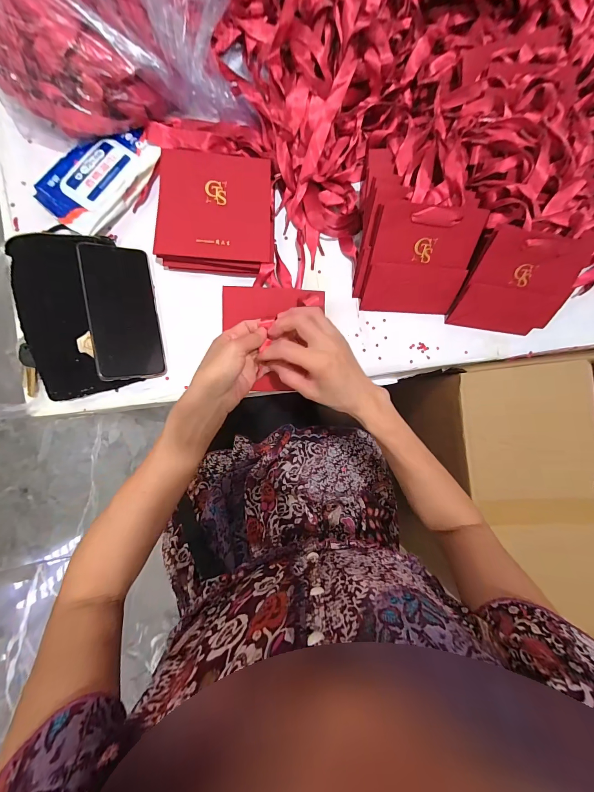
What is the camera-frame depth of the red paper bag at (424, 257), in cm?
41.3
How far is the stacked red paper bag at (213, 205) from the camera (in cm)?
39.7
